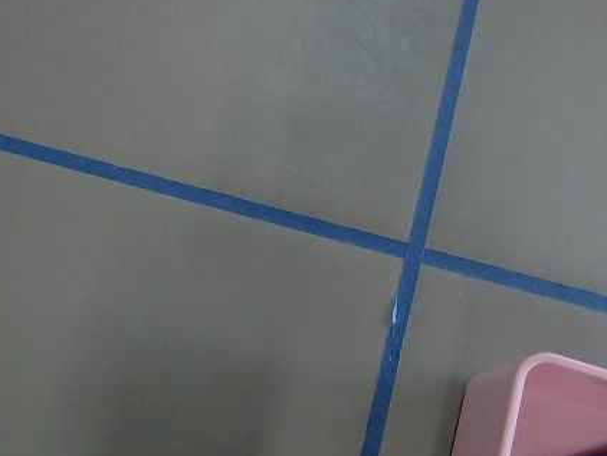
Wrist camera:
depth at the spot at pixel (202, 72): 0.425 metres
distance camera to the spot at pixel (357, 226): 0.411 metres
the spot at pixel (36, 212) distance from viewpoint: 0.403 metres
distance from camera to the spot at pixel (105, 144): 0.413 metres
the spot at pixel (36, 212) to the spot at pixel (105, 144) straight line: 0.059 metres
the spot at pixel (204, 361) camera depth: 0.391 metres
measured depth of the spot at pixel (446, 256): 0.410 metres
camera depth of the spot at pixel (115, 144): 0.414 metres
